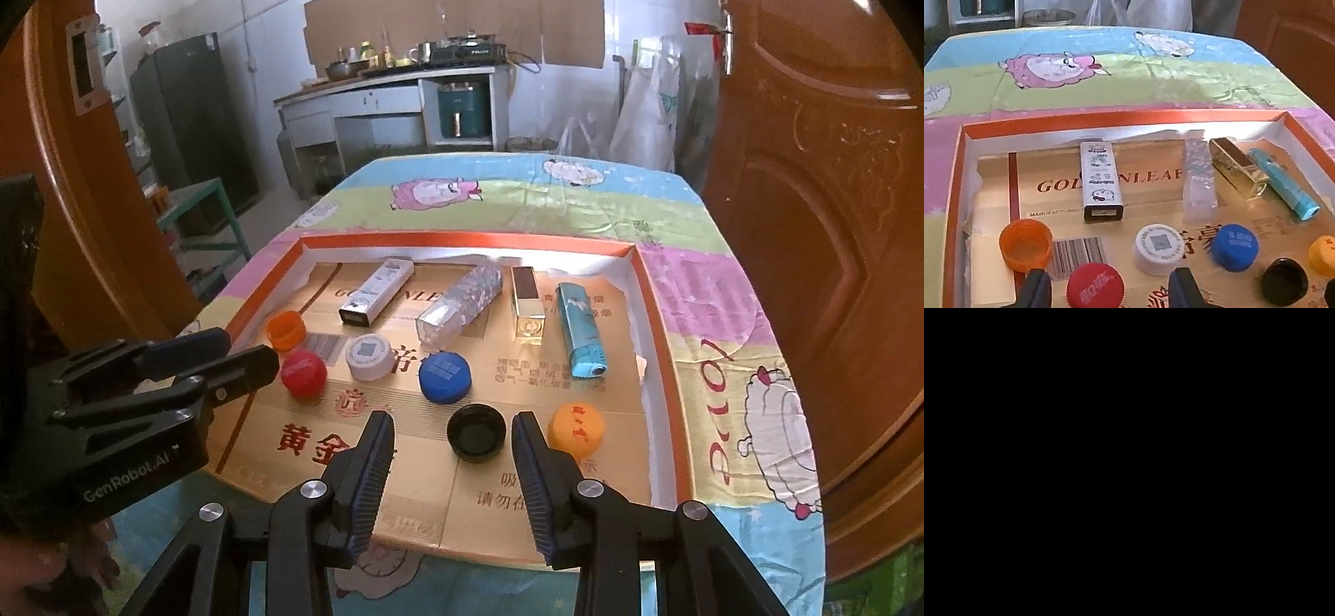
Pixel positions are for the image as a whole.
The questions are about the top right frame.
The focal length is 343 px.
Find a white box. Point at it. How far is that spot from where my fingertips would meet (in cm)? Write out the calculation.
Where the fingertips would meet: pixel (1112, 278), depth ≈ 13.1 cm
White box: pixel (1099, 180), depth ≈ 22.9 cm
Ahead = object depth - fingertip depth = 22.9 - 13.1 = 9.8 cm
Right of the fingertips ≈ -0.9 cm
Down from the fingertips ≈ -4.0 cm
Distance = sqrt(ahead^2 + right^2 + down^2) = sqrt(9.8^2 + (-0.9)^2 + (-4.0)^2) = 10.6 cm
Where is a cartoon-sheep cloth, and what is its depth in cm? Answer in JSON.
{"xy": [1060, 73], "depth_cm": 38.4}
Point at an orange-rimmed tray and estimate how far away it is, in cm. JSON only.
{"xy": [951, 244], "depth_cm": 17.1}
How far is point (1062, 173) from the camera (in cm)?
25.2
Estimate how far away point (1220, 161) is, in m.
0.268
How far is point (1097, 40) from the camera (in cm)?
47.5
